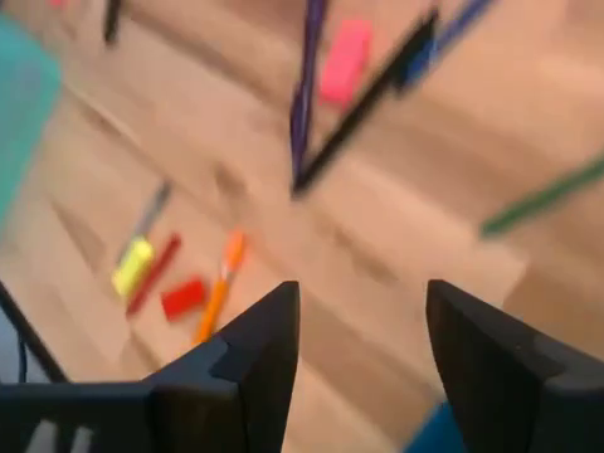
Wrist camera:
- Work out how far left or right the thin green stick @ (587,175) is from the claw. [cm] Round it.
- 12 cm to the right.
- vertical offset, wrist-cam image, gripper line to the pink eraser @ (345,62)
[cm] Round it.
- 6 cm up.
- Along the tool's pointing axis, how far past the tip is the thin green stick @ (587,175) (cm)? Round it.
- 10 cm.
